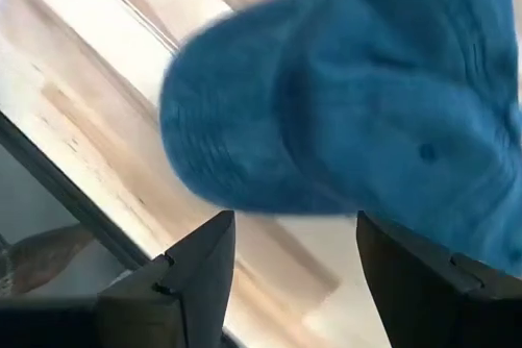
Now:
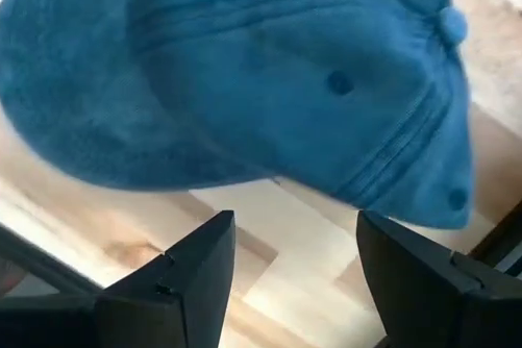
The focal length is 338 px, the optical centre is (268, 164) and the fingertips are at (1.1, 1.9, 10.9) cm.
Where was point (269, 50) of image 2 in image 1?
[380, 122]
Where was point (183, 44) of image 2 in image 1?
[320, 109]
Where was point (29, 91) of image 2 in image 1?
[185, 122]
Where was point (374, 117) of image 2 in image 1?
[453, 180]
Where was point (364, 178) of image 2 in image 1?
[443, 225]
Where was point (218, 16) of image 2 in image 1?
[349, 94]
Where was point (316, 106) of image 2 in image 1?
[409, 167]
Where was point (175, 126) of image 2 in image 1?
[291, 164]
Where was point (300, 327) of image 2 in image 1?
out of view
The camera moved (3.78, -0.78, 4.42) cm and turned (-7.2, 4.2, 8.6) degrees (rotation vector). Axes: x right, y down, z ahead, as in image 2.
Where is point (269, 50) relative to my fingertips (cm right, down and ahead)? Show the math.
In image 1: (380, 122)
Lens distortion: small
Corrected for the turn = (380, 122) rotated by (7.2, -4.2, -8.6) degrees = (345, 65)
Shift in x = 345 − 269 = 76 px
Pixels from centre = 345 − 268 = 77 px
Depth = (focal length × move right − pixels from centre × move ahead) / shift = (338 × 3.78 − 77 × 4.42) / 76 = (1277.64 − 340.34) / 76 = 937.3 / 76 = 12.3 cm
Right of the camera = (x − centre x) × depth / focal length = (269 − 268) × 12.3 / 338 = 0.0 cm
Down from the camera = (y − centre y) × depth / focal length = (50 − 164) × 12.3 / 338 = -4.1 cm
From the fingertips = (right, down, depth) − fingertips = (0.0, -4.1, 12.3) − (1.1, 1.9, 10.9) = (-1.1, -6.0, 1.4) cm
If I closed now, would that point be between the fingertips? no
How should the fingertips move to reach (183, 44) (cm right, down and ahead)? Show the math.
In image 1: (320, 109)
Lens distortion: small
Corrected for the turn = (320, 109) rotated by (7.2, -4.2, -8.6) degrees = (284, 59)
Shift in x = 284 − 183 = 101 px
Pixels from centre = 284 − 268 = 16 px
Depth = (focal length × move right − pixels from centre × move ahead) / shift = (338 × 3.78 − 16 × 4.42) / 101 = (1277.64 − 70.72) / 101 = 1206.92 / 101 = 11.9 cm
Right of the camera = (x − centre x) × depth / focal length = (183 − 268) × 11.9 / 338 = -3.0 cm
Down from the camera = (y − centre y) × depth / focal length = (44 − 164) × 11.9 / 338 = -4.2 cm
From the fingertips = (right, down, depth) − fingertips = (-3.0, -4.2, 11.9) − (1.1, 1.9, 10.9) = (-4.1, -6.1, 1.0) cm
If I closed now, would that point be between the fingertips? no
